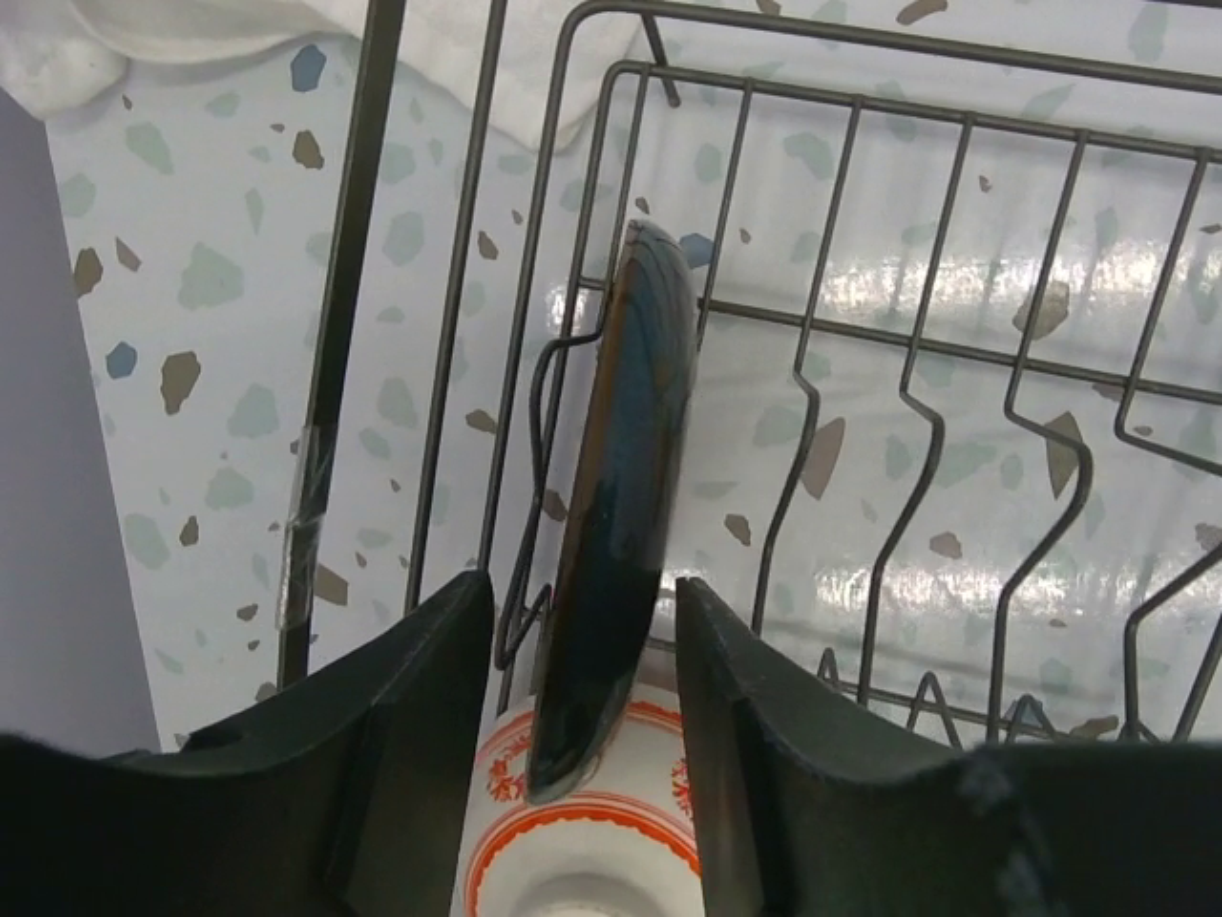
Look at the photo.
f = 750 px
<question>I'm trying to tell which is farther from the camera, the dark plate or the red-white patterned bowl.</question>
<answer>the red-white patterned bowl</answer>
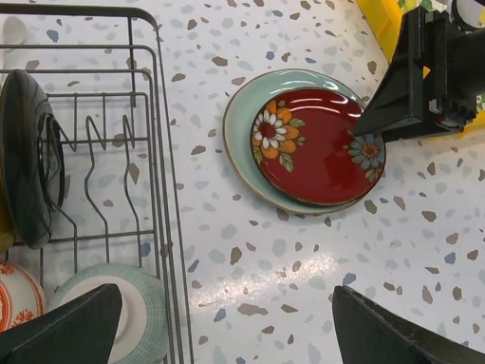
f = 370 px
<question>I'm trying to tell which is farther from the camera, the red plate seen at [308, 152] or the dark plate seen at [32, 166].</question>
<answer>the red plate</answer>
